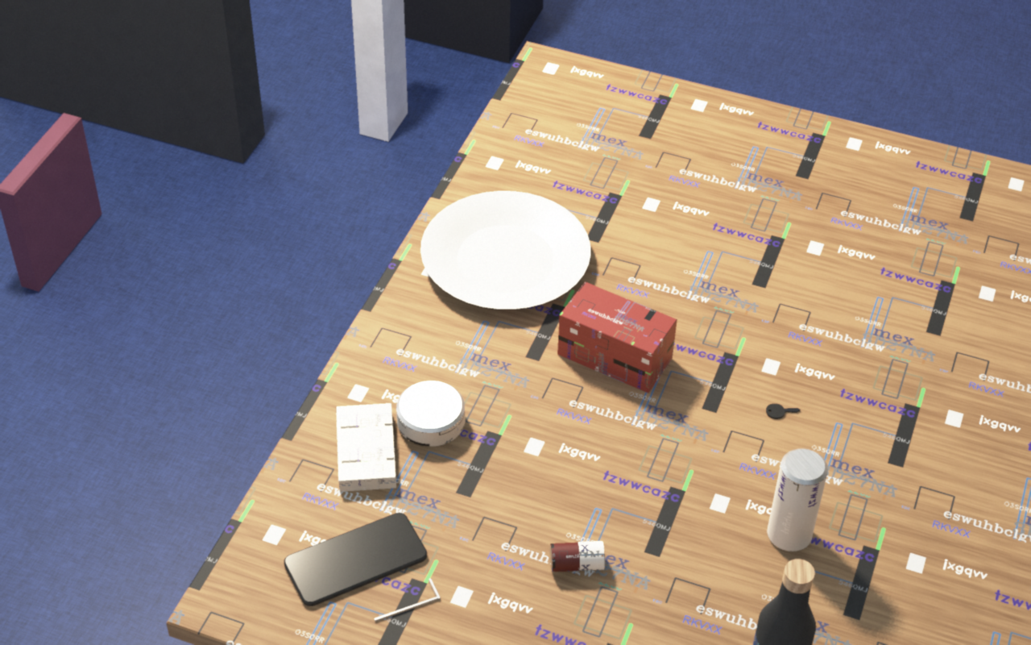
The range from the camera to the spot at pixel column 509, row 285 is 229 centimeters.
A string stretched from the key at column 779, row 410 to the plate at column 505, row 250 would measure 45 centimeters.
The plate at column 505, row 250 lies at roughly 234 centimeters from the camera.
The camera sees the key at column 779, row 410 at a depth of 215 centimeters.
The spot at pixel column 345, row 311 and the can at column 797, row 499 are 175 centimeters apart.
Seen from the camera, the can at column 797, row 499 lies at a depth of 193 centimeters.
